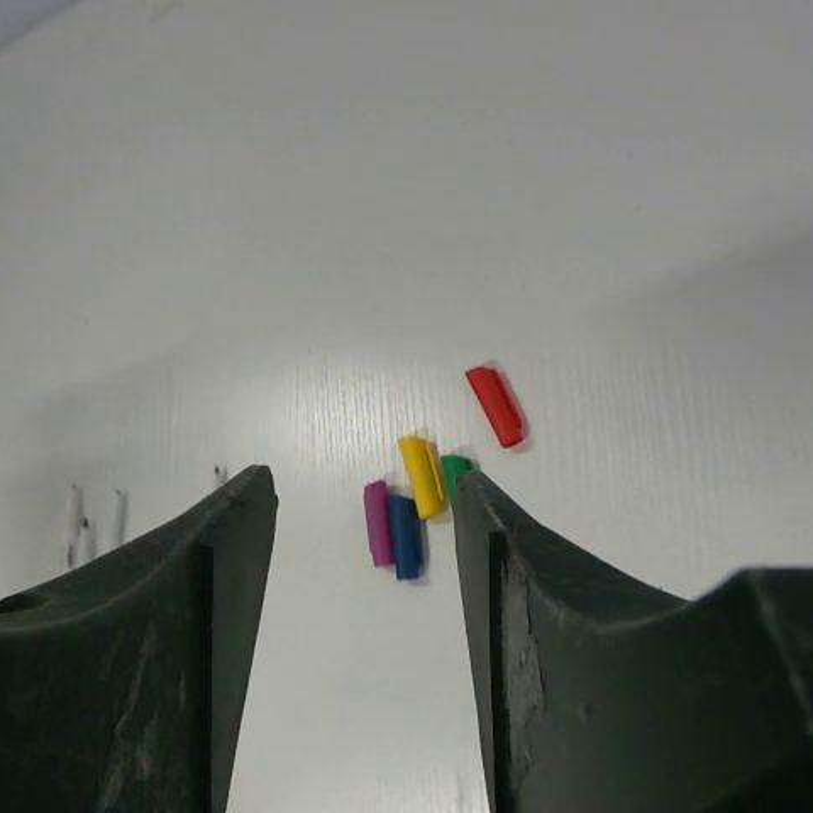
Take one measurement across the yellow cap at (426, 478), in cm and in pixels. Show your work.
True size ≈ 4.0 cm
Edges: (414, 435), (436, 515)
Size in the image = √((436 - 414)² + (515 - 435)²) = 83 px
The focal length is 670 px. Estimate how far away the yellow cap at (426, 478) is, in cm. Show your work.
Distance from the camera = focal length × true size / size in the image = 670 × 4.0 / 83 = 32.3 cm
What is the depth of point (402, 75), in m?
0.391
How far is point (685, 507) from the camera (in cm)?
27.4
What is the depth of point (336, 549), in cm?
34.6
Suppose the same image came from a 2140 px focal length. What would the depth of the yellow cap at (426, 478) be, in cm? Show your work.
Distance from the camera = focal length × true size / size in the image = 2140 × 4.0 / 83 = 103.1 cm
